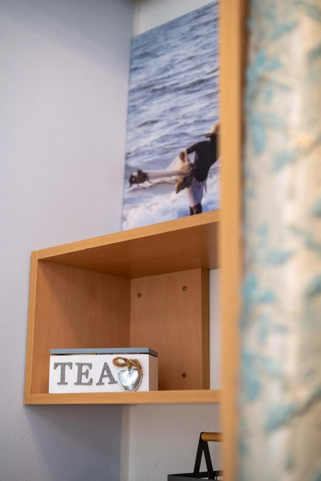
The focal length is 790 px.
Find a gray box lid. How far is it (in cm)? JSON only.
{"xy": [105, 351], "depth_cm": 163.5}
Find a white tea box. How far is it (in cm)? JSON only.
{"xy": [103, 371], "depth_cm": 162.4}
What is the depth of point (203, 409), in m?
1.817
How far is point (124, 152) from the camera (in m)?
2.123
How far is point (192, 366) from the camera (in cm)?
181.6
